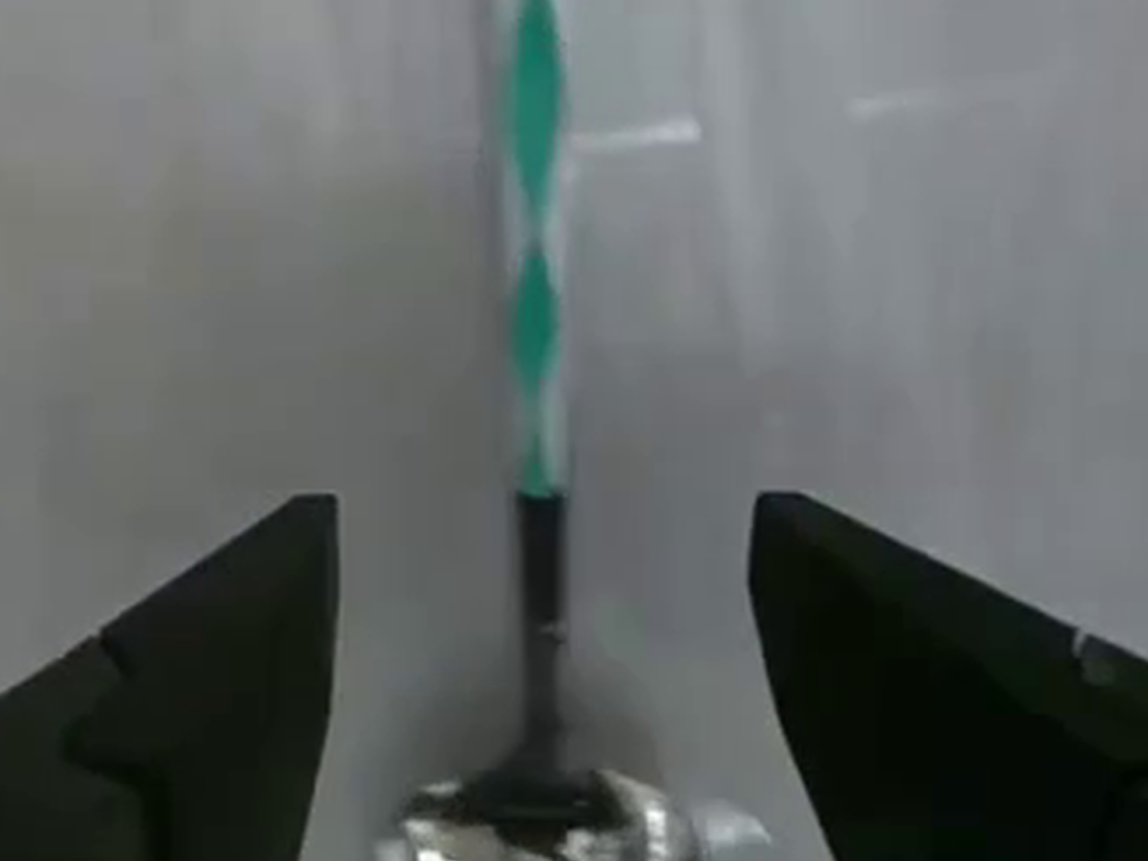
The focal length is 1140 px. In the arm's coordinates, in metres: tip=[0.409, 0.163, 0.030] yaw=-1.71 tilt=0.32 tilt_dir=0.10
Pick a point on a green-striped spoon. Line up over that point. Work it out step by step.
Green-striped spoon: pixel (530, 232)
Going straight down, the gripper lands at: (536, 486)
Error right in the image ≈ -0.001 m
Error up in the image ≈ 0.030 m
Image right, in the arm's axes = (cos(yaw), sin(yaw)) = (cos(-1.71), sin(-1.71)) = (-0.139, -0.990)
Image up, in the arm's axes = (-sin(yaw), cos(yaw)) = (0.990, -0.139)
Move = error right × image right + error up × image up = -0.001 × (-0.139, -0.990) + 0.030 × (0.990, -0.139) = (0.030, -0.003) m
Target = tip + move = (0.409, 0.163) + (0.030, -0.003) = (0.439, 0.160) m
Length of the move = √(0.030² + (-0.003)²) = 0.030 m
Lined up before the move (within 0.02 m)? 0.030 ≥ 0.02, so no
